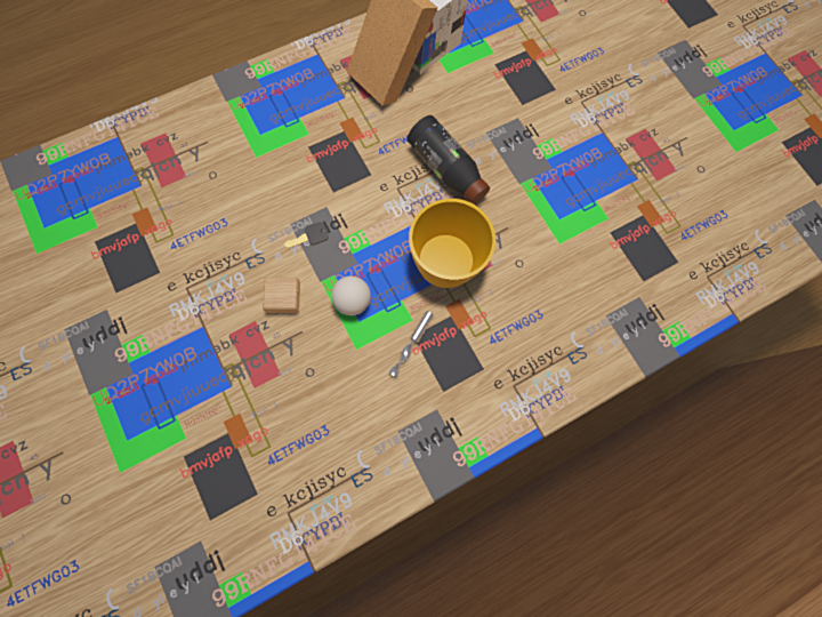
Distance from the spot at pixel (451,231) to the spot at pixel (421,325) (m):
0.118
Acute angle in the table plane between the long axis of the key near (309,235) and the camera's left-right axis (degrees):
23
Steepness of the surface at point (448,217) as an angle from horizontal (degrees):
80
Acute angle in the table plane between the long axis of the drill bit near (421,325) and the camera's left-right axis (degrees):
60
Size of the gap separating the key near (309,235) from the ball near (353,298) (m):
0.061
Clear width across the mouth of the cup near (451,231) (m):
0.084
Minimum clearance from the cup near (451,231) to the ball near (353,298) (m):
0.057
